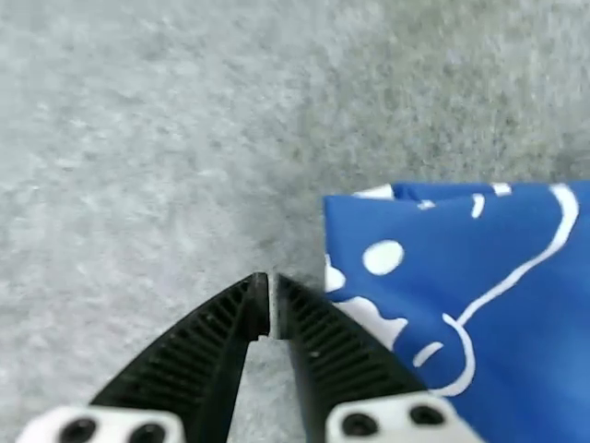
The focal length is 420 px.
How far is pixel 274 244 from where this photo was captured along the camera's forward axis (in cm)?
13.6

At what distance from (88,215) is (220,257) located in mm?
44

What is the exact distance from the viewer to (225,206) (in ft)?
0.441

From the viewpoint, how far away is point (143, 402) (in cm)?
7.9

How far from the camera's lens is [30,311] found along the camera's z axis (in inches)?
5.38

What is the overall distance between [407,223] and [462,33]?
2.52 inches

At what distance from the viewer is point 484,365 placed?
122 mm

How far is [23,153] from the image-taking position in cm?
13.4

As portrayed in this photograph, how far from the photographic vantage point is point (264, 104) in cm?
13.2

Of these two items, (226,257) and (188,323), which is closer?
(188,323)

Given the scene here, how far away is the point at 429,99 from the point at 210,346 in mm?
99

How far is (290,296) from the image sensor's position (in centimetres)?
11.6

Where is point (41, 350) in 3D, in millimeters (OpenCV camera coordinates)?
(-80, 44, 138)

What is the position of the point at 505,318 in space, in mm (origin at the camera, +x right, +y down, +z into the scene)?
(63, 29, 120)

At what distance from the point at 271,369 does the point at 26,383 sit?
0.081m

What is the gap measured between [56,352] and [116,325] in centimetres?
2.2

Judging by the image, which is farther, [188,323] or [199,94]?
[199,94]

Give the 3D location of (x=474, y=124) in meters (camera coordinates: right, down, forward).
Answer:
(0.061, -0.029, 0.134)

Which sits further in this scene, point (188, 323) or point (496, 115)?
point (496, 115)

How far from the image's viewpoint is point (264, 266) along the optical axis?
13.6 centimetres

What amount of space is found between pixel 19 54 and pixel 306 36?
0.090 m
